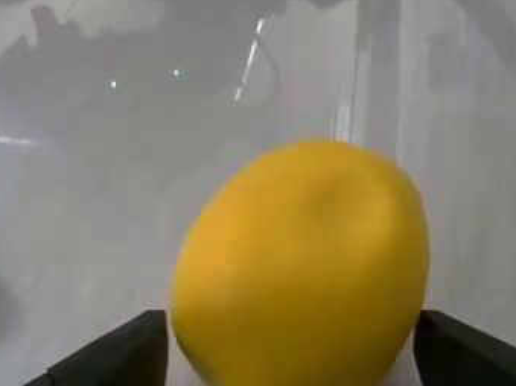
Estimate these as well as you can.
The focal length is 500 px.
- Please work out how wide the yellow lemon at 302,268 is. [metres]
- About 0.057m
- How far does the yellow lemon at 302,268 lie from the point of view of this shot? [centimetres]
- About 8.7cm
